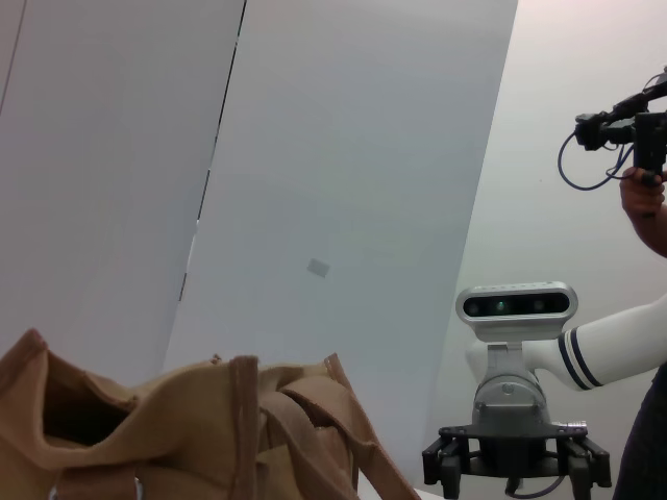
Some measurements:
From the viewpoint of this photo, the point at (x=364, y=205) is 0.952 metres away.
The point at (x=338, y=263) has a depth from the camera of 0.954 metres.
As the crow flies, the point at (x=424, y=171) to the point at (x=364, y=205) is 0.102 metres.
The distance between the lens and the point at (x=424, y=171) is 0.937 metres.
